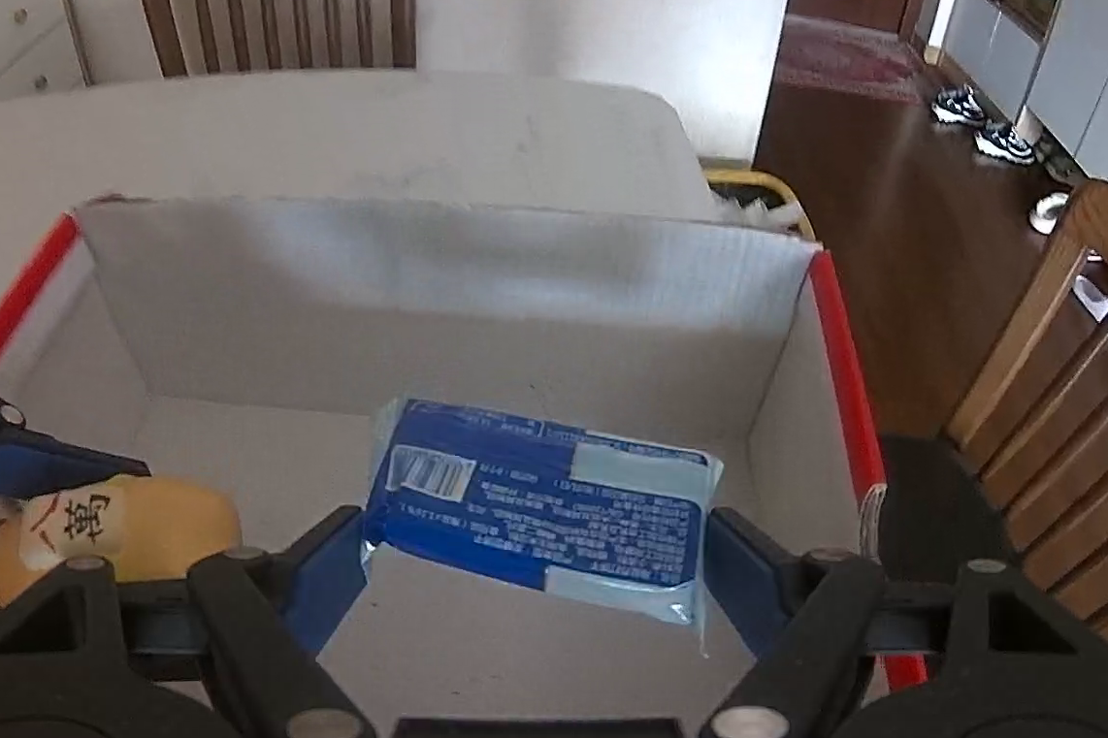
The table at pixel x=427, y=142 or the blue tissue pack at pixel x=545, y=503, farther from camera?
the table
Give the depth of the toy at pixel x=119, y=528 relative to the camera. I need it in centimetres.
Approximately 14.9 centimetres.
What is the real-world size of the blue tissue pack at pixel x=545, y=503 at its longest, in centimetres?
Around 6.8 centimetres, longest side.
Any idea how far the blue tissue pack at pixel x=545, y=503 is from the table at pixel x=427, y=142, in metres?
Best guess: 0.366 metres.
